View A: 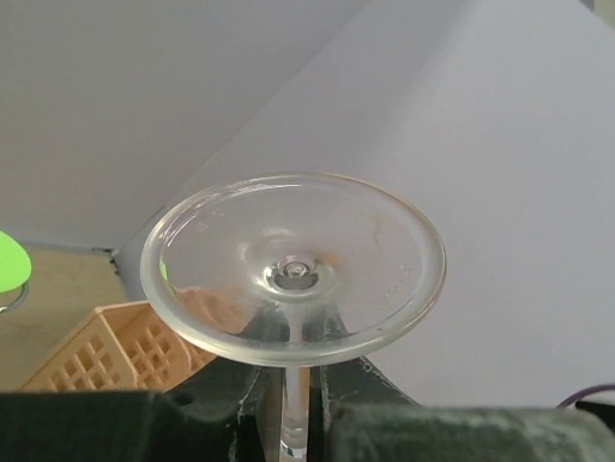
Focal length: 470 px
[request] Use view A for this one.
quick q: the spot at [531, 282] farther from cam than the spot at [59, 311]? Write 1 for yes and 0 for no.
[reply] 0
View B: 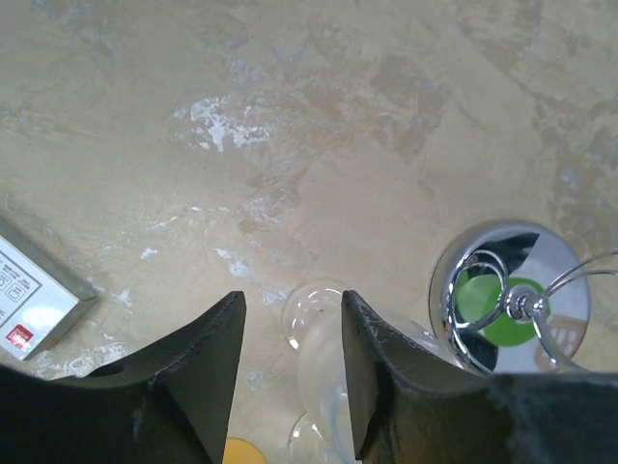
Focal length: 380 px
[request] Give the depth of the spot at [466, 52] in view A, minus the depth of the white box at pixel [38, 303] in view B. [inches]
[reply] 19.0 inches
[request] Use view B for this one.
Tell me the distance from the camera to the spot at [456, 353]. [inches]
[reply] Roughly 12.7 inches
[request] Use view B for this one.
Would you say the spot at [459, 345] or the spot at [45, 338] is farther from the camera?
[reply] The spot at [459, 345]
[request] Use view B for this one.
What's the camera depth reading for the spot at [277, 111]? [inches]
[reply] Roughly 12.6 inches
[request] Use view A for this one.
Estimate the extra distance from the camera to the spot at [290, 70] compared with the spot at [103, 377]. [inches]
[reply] Roughly 16.9 inches
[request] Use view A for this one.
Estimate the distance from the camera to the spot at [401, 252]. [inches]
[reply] Roughly 4.3 inches
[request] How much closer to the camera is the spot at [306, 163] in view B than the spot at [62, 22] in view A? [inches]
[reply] 10.6 inches
